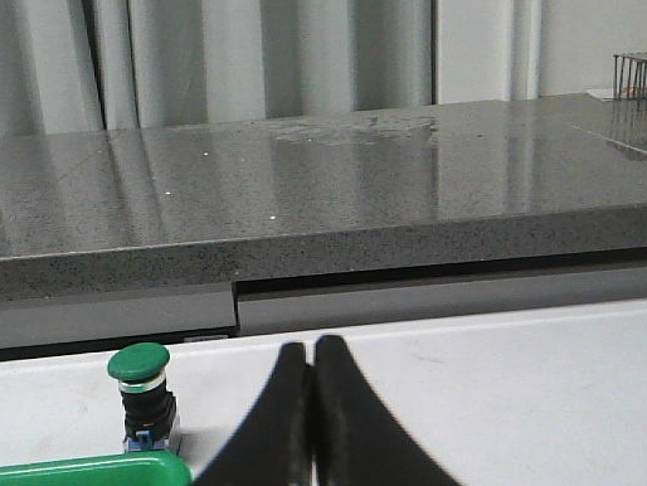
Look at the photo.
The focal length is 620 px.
Prompt: What distance separates the point at (414, 107) from the camera in centimetres?
Response: 115.1 cm

Prompt: What distance separates the point at (622, 368) from the camera in centimetres?
Response: 49.7 cm

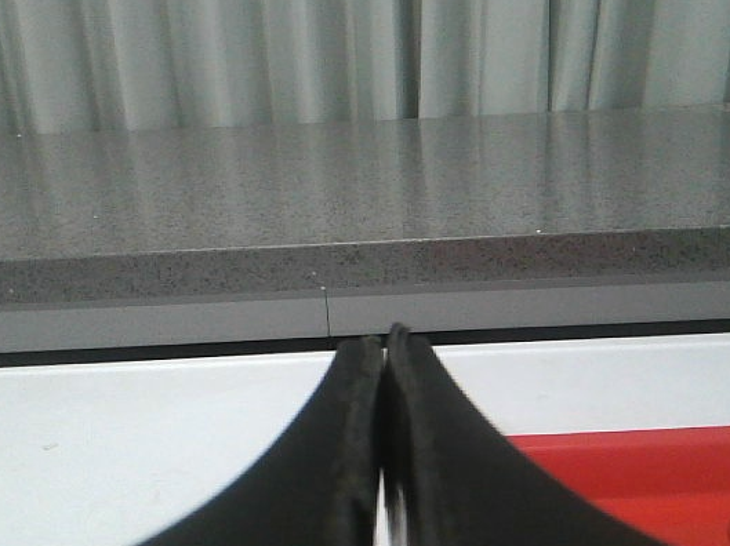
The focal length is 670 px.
Prompt: What distance separates the point at (301, 95) from the camera in centimetres?
Response: 110.9 cm

Prompt: What distance separates the point at (181, 112) from the camera in centimetres?
Response: 114.3 cm

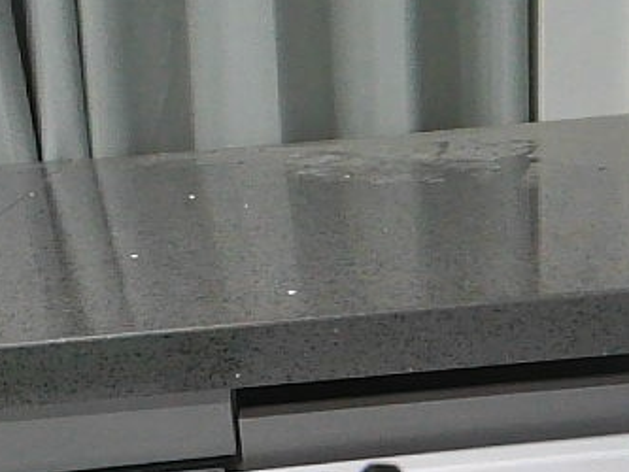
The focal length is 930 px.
Prompt: What distance separates the point at (408, 359) from the camera in centimetres?
Response: 53.6 cm

Prompt: What distance separates the point at (146, 50) from the camera in centimetres?
Response: 114.1 cm

